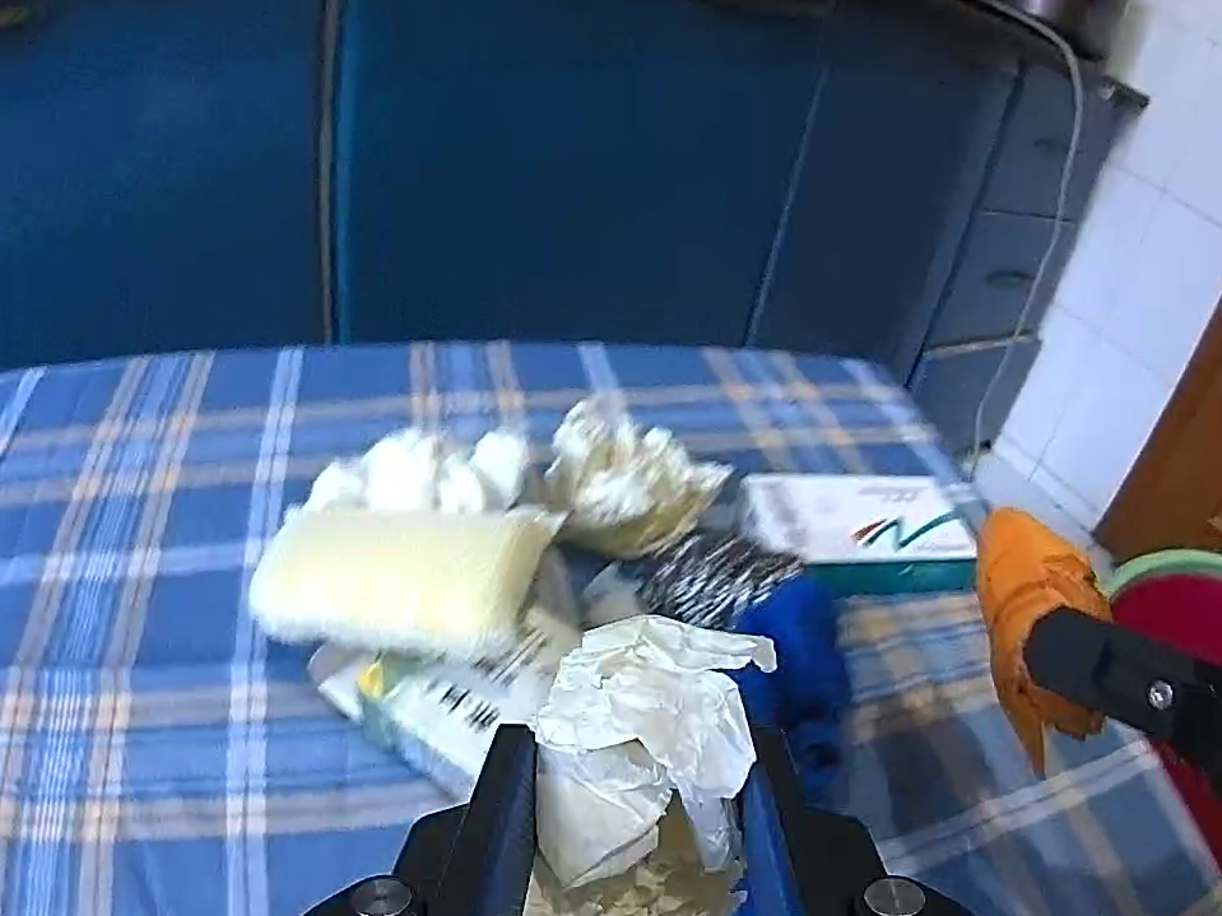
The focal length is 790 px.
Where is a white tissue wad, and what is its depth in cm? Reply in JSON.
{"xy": [632, 487], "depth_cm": 25.4}
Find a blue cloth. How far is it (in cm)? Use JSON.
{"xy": [23, 734], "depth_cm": 18.6}
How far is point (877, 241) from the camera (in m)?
0.884
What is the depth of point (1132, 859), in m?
0.217
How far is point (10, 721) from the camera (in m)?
0.187
